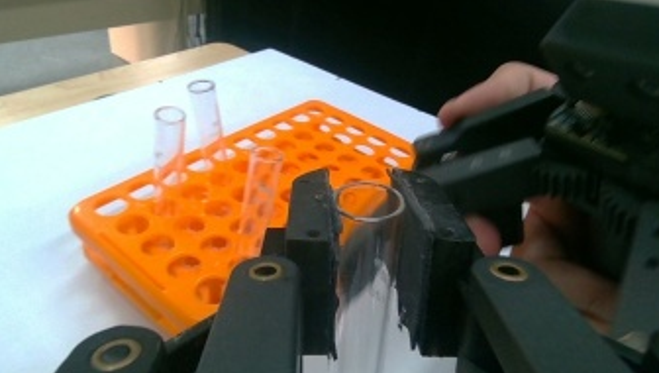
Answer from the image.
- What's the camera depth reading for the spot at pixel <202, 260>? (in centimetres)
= 22.5
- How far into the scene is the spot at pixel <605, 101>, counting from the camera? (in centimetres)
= 13.9
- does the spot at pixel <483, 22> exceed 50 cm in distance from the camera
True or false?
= True
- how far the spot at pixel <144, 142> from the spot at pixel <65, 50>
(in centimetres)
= 224.7
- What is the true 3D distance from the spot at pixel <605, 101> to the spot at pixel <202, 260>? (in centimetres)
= 19.0
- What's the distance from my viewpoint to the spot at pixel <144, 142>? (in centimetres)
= 39.0
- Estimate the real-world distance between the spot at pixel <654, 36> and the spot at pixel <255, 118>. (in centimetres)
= 37.8
